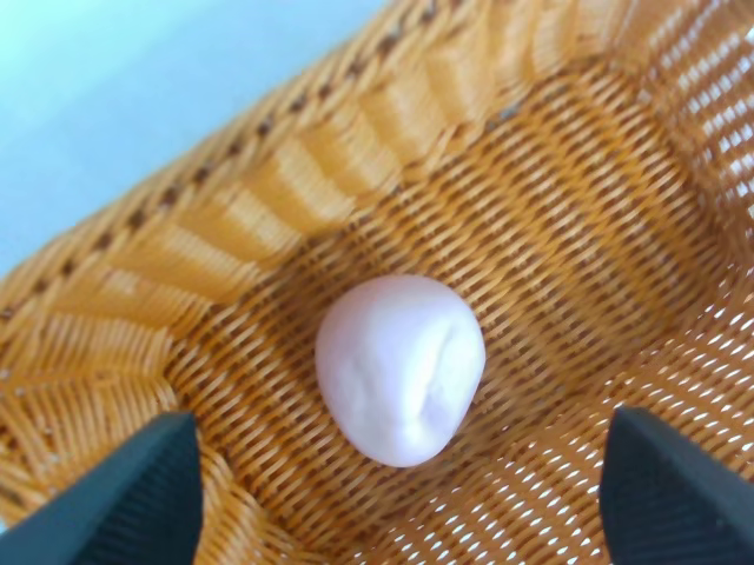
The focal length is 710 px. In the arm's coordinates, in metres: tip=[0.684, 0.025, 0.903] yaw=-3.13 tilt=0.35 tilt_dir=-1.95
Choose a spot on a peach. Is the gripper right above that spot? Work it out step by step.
Peach: at (401, 369)
Spot straight below the gripper: (343, 346)
Offset right in the image ~ 0.018 m
Offset up in the image ~ -0.007 m
Image right, in the arm's axes = (cos(yaw), sin(yaw)) = (cos(-3.13), sin(-3.13)) = (-1.000, -0.012)
Image up, in the arm's axes = (-sin(yaw), cos(yaw)) = (0.012, -1.000)
Move = offset right * image right + offset up * image up = 0.018 * (-1.000, -0.012) + (-0.007) * (0.012, -1.000) = (-0.018, 0.007) m
Target = tip + move = (0.684, 0.025) + (-0.018, 0.007) = (0.666, 0.032) m
Distance to move = sqrt((-0.018)**2 + 0.007**2) = 0.019 m
Lined up (within 0.02 m)? 0.019 < 0.02, so yes
